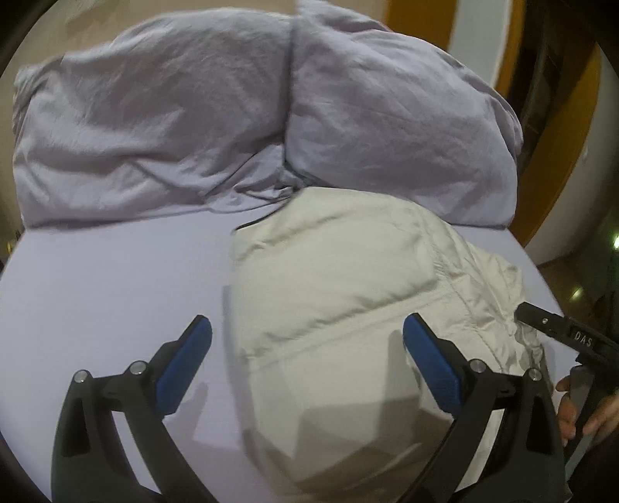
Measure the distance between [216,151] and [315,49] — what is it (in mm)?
213

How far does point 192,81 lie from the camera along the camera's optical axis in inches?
8.99

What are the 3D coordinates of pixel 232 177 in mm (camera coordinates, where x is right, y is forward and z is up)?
(-117, 342, 118)

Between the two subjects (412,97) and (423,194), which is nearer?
(412,97)

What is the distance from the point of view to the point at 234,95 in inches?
10.58

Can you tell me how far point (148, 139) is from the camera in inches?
10.20

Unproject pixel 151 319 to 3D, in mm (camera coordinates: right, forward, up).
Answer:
(-151, 188, -62)

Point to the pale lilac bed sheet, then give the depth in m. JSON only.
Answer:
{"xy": [115, 290], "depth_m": 0.199}

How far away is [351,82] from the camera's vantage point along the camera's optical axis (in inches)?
10.53

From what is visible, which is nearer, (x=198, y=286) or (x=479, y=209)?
(x=198, y=286)

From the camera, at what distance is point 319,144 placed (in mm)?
334

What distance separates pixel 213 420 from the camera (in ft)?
0.430

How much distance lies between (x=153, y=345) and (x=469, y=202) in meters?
0.502

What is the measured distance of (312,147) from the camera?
1.115 feet

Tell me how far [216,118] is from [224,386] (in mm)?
320

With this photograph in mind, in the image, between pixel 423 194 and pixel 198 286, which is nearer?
pixel 198 286

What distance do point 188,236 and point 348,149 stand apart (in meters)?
0.256

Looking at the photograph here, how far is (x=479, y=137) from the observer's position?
27.6 cm
